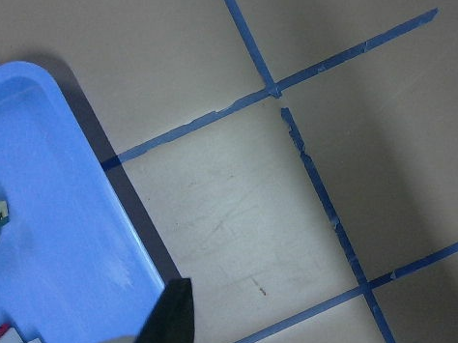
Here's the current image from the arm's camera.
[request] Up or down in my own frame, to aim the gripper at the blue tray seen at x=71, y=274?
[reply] Down.
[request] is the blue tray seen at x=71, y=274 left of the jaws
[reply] Yep.
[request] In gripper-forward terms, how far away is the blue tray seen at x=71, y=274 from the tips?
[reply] 296 mm.
